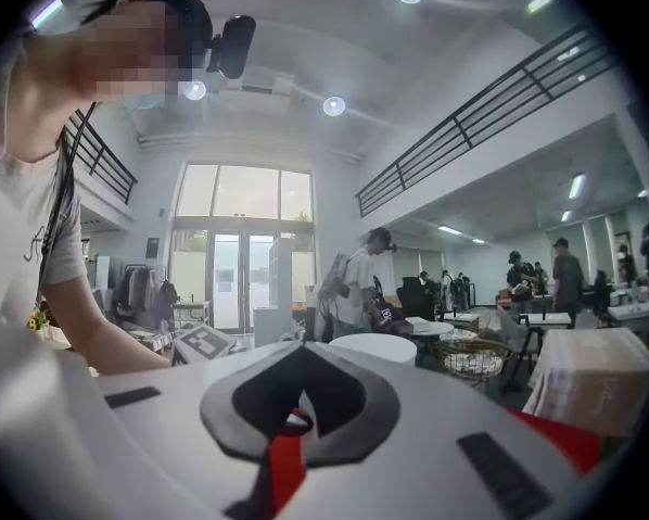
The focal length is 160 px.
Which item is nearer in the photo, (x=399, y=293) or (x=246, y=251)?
(x=399, y=293)

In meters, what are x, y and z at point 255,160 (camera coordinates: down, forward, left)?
(-2.634, 3.704, 1.757)

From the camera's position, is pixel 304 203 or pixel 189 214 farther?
pixel 304 203

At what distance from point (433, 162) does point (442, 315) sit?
2.525m

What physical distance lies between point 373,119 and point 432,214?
105.25 inches

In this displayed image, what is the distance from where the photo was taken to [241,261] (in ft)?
11.117

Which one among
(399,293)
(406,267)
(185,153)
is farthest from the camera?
(406,267)

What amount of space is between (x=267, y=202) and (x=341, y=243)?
6.906 ft

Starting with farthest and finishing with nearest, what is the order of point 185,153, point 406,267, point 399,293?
point 406,267, point 185,153, point 399,293

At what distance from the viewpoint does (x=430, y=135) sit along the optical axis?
2319 mm

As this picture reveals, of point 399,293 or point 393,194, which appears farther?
point 393,194

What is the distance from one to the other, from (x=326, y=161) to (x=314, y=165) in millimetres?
452

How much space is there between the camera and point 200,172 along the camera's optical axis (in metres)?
3.206

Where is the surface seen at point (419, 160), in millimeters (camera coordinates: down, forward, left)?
(-1918, 2694, -1851)

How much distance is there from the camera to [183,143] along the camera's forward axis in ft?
9.013

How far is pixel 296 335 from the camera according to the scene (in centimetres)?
238.9

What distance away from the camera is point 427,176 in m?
2.497

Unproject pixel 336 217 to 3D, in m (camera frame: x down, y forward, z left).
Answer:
(-1.088, 4.157, -0.326)

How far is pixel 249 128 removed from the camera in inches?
125.81

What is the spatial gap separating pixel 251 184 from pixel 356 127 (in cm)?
312.6

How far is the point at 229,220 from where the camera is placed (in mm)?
3386

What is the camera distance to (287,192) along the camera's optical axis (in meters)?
4.033

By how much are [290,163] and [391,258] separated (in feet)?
12.617
